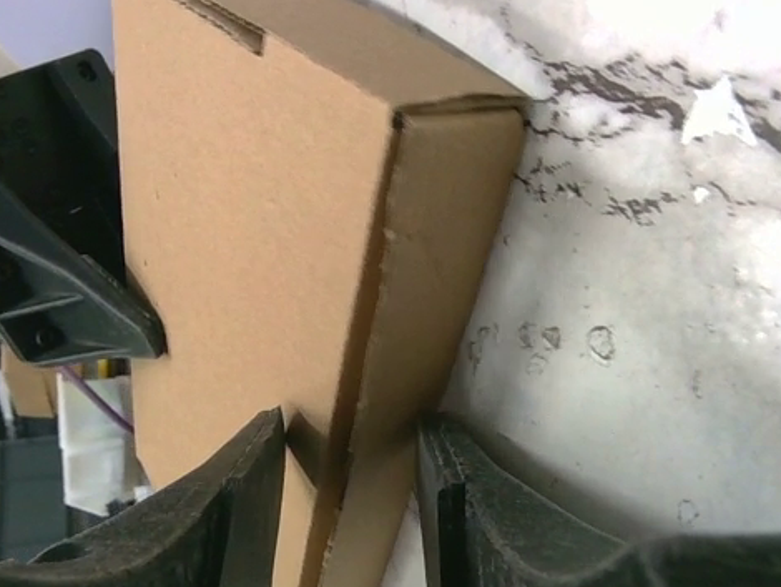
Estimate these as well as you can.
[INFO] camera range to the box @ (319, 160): 5 inches.
